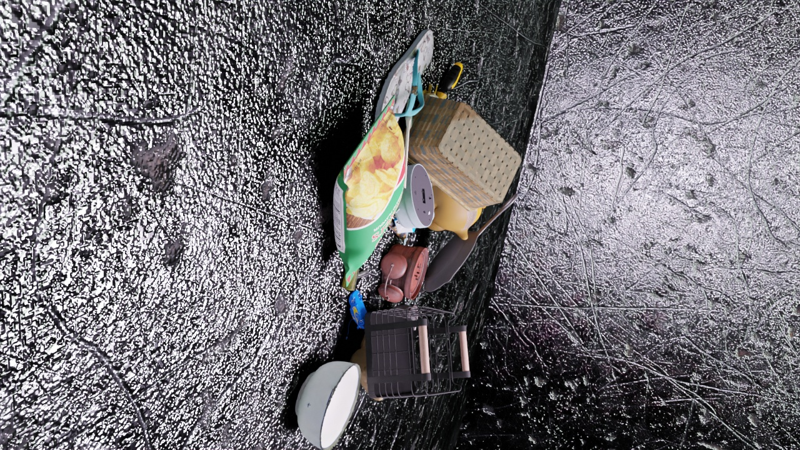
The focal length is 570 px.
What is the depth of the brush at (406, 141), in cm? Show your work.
Opposite edges: (412, 95), (403, 187)
Actual size across the line of sight ~ 16.8 cm
Size in the image = sqrt((412 - 403)**2 + (187 - 95)**2) = 92 px
Depth = focal length * actual size / size in the image = 570 * 16.8 / 92 = 104.1 cm
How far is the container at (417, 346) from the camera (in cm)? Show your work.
Opposite edges: (364, 350), (468, 350)
Actual size across the line of sight ~ 20.5 cm
Size in the image = 468 - 364 = 104 px
Depth = focal length * actual size / size in the image = 570 * 20.5 / 104 = 112.4 cm
